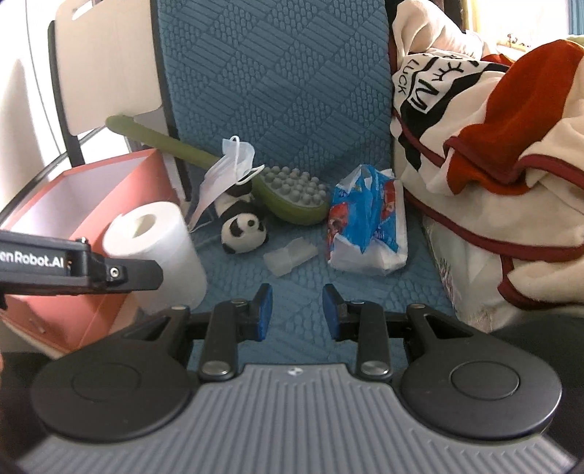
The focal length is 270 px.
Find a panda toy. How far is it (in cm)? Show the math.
Location: (244, 232)
Edges: (234, 184), (247, 251)
Size in the image = √((247 − 234)² + (251 − 184)²) = 68 px
True size ≈ 8.7 cm
Distance = focal length × true size / size in the image = 270 × 8.7 / 68 = 34.5 cm
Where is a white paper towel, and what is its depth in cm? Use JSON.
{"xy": [153, 231], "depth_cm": 24.2}
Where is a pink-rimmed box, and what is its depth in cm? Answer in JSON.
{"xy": [80, 203], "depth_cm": 48.1}
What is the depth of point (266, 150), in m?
0.432
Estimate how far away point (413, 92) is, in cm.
31.0
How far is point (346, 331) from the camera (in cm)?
9.4
